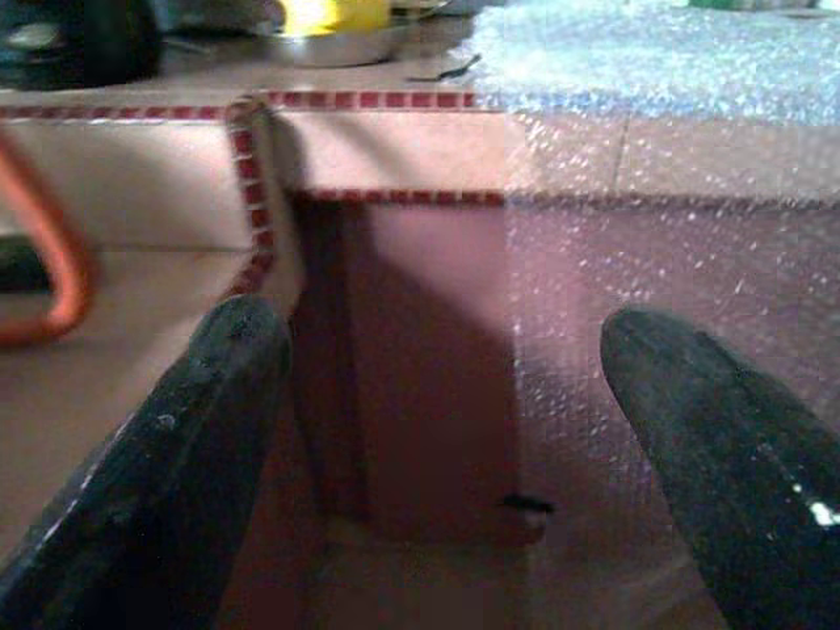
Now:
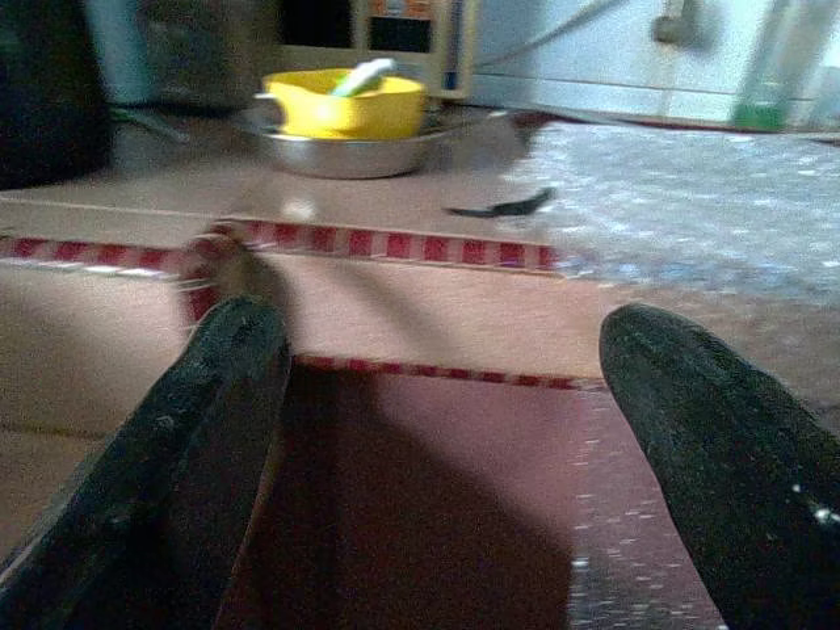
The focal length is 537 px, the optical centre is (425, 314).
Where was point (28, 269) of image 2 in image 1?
[130, 125]
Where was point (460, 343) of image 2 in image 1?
[419, 170]
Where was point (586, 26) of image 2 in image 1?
out of view
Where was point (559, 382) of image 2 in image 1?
[492, 197]
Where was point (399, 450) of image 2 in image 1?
[390, 271]
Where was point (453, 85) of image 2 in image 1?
out of view
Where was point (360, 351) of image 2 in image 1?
[351, 182]
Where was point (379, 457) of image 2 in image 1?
[377, 278]
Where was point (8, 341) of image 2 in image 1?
[120, 181]
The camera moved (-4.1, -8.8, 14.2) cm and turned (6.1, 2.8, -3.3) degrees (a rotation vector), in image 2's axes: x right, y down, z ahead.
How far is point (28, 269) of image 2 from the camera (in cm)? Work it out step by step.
Same point in image 1: (130, 125)
Lens distortion: small
Without the rotation = (130, 125) rotated by (-6.1, -2.8, 3.3) degrees = (115, 166)
Disparity in y = 166 − 269 = -103 px
Pixels from centre = 166 − 314 = -148 px
Depth = (focal length × move down − pixels from centre × move ahead) / disparity = (537 × (-8.8) − (-148) × 14.2) / (-103) = (-4725.6 − (-2101.6)) / (-103) = -2624 / (-103) = 25.5 cm
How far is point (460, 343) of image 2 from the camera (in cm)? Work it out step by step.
Same point in image 1: (419, 170)
Lens distortion: small
Without the rotation = (419, 170) rotated by (-6.1, -2.8, 3.3) degrees = (400, 229)
Disparity in y = 229 − 343 = -114 px
Pixels from centre = 229 − 314 = -85 px
Depth = (focal length × move down − pixels from centre × move ahead) / disparity = (537 × (-8.8) − (-85) × 14.2) / (-114) = (-4725.6 − (-1207)) / (-114) = -3518.6 / (-114) = 30.9 cm
